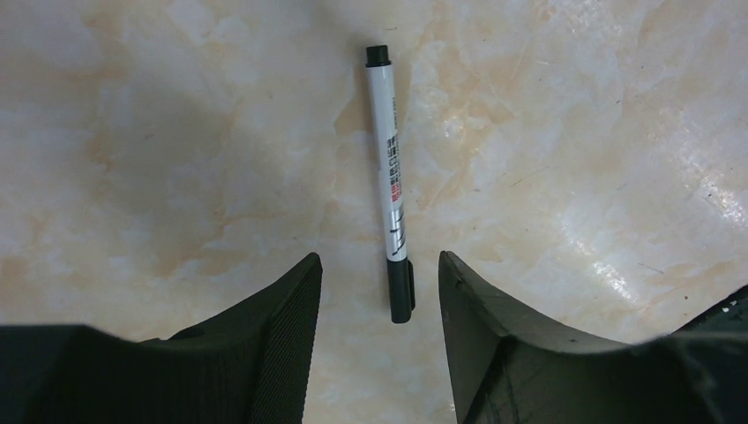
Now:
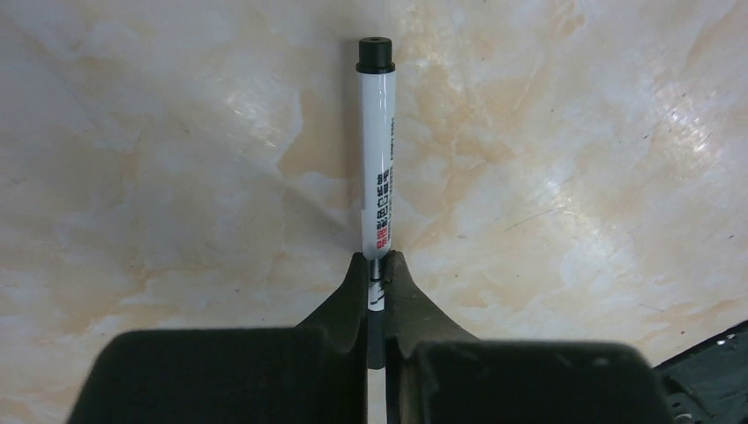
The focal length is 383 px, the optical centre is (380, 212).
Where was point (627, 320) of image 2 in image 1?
[631, 281]
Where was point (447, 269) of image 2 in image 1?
[466, 222]
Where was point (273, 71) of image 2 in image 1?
[335, 51]
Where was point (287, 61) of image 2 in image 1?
[345, 43]
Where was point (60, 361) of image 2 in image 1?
[146, 305]
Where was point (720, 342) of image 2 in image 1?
[724, 309]
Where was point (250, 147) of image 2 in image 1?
[315, 109]
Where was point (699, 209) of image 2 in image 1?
[675, 168]
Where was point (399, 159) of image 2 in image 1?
[425, 120]
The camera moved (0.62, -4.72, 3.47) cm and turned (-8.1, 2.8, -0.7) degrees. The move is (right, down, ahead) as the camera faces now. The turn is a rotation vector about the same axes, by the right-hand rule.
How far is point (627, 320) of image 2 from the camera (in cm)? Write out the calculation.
Same point in image 1: (631, 281)
Lens distortion: small
Without the rotation = (631, 281) rotated by (8.1, -2.8, 0.7) degrees = (601, 228)
Parallax in y = 228 − 320 = -92 px
Pixels from centre = 228 − 212 = 16 px
Depth = (focal length × move down − pixels from centre × move ahead) / parallax = (383 × (-4.72) − 16 × 3.47) / (-92) = (-1807.76 − 55.52) / (-92) = -1863.28 / (-92) = 20.3 cm
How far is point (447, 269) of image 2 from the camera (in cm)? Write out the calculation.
Same point in image 1: (466, 222)
Lens distortion: small
Without the rotation = (466, 222) rotated by (8.1, -2.8, 0.7) degrees = (447, 169)
Parallax in y = 169 − 269 = -100 px
Pixels from centre = 169 − 212 = -43 px
Depth = (focal length × move down − pixels from centre × move ahead) / parallax = (383 × (-4.72) − (-43) × 3.47) / (-100) = (-1807.76 − (-149.21)) / (-100) = -1658.55 / (-100) = 16.6 cm
